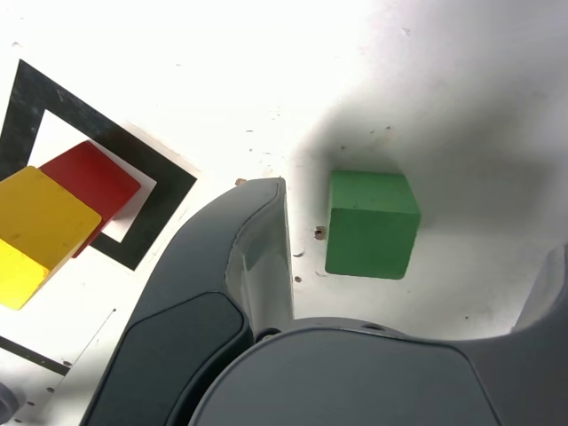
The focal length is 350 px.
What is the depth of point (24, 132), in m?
0.199
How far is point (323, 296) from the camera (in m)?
0.241
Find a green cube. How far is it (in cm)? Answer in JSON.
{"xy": [371, 224], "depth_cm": 15.8}
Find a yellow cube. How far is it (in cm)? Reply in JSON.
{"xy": [40, 227], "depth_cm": 14.8}
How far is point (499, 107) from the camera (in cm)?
16.1
